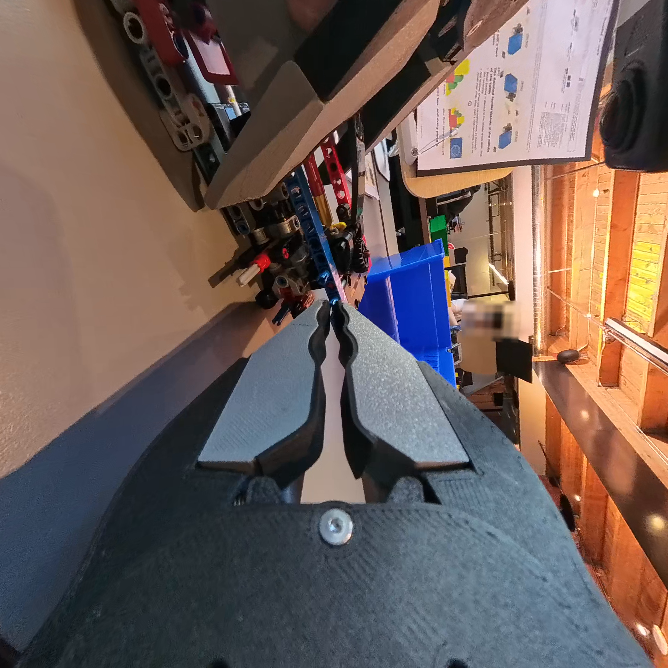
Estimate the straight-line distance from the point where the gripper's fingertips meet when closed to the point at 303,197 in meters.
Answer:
0.06

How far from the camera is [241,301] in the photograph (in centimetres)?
14.9

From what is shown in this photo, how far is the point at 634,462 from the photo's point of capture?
376.7cm

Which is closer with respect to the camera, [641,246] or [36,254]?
[36,254]

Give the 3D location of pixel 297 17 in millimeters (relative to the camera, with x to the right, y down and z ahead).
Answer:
(-11, -97, 86)

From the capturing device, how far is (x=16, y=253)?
0.07 m

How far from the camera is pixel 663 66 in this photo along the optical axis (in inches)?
3.16

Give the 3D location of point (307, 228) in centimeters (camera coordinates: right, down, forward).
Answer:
(-1.3, -5.2, 13.7)

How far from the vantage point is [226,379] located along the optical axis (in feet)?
0.28

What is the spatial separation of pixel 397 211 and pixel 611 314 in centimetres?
523.2

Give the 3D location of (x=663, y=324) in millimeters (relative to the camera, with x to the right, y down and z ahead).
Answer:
(4200, -122, 3574)

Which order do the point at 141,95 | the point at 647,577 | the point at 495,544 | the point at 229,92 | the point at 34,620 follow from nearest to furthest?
the point at 495,544, the point at 34,620, the point at 141,95, the point at 229,92, the point at 647,577

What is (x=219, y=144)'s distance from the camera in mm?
123

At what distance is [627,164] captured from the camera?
0.10 m

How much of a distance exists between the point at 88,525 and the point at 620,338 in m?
5.81

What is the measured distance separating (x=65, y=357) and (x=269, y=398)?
58mm

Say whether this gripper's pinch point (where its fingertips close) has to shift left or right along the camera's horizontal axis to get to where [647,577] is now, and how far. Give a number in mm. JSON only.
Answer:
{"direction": "right", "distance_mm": 4432}

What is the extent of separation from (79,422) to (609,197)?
645.6 centimetres

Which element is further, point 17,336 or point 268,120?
point 268,120

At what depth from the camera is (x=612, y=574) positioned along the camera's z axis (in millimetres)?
4520

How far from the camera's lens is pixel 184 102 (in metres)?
0.11

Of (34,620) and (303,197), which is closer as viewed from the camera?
(34,620)

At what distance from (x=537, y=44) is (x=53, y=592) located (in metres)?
0.79

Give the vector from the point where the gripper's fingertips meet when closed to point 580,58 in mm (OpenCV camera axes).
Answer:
(455, -495, 364)

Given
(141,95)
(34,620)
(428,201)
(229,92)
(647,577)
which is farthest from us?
(647,577)

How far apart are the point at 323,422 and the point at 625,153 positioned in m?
0.14

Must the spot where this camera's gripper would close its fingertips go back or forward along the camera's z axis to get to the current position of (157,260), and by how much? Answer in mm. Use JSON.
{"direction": "back", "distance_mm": 45}
